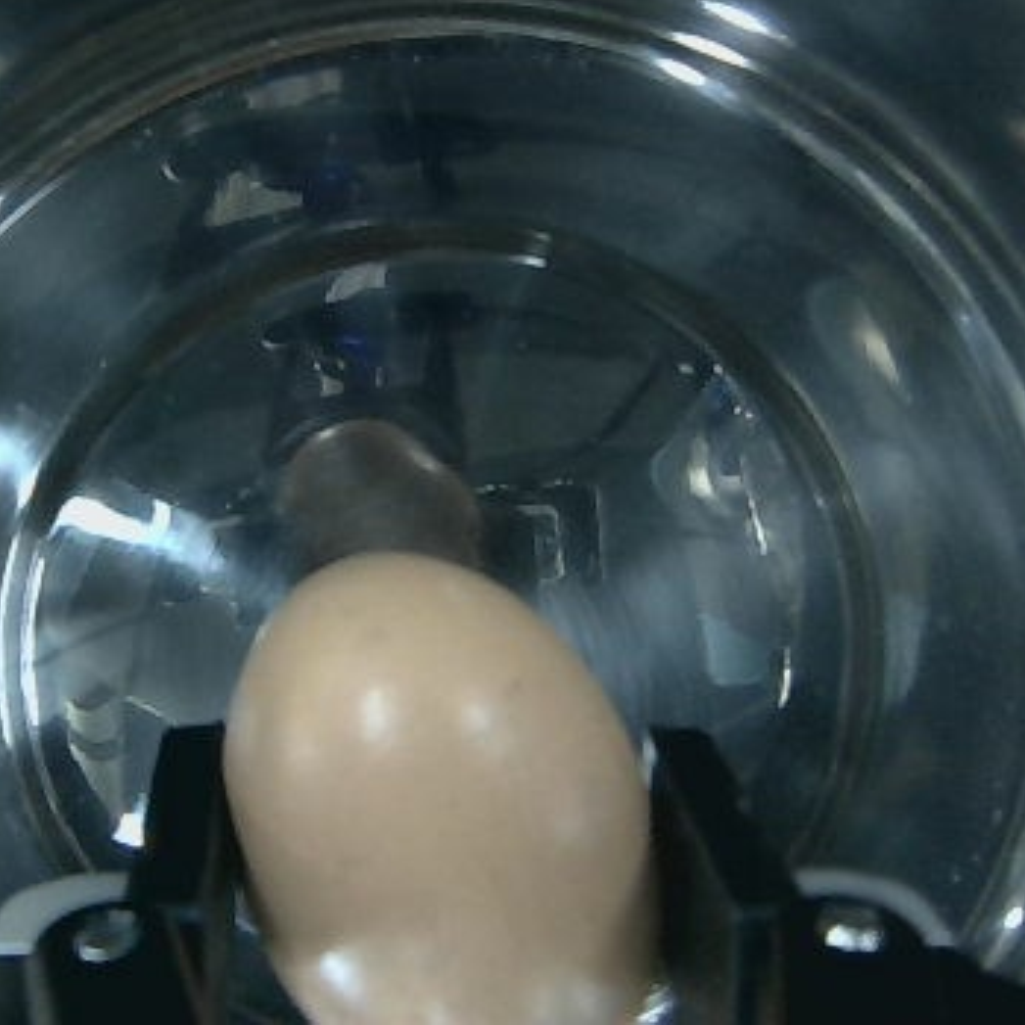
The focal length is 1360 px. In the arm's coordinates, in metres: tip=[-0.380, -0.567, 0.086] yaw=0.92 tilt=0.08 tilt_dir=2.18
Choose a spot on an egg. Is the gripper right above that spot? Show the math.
Egg: at (433, 776)
Where the gripper would land: (433, 813)
Error right in the picture ~ -0.003 m
Error up in the picture ~ 0.018 m
Picture right, in the arm's axes = (cos(yaw), sin(yaw)) = (cos(0.92), sin(0.92)) = (0.606, 0.796)
Picture up, in the arm's axes = (-sin(yaw), cos(yaw)) = (-0.796, 0.606)
Move = error right * picture right + error up * picture up = -0.003 * (0.606, 0.796) + 0.018 * (-0.796, 0.606) = (-0.016, 0.009) m
Target = tip + move = (-0.380, -0.567) + (-0.016, 0.009) = (-0.396, -0.558) m
Distance to move = sqrt((-0.016)**2 + 0.009**2) = 0.018 m
Lined up (within 0.02 m)? 0.018 < 0.02, so yes
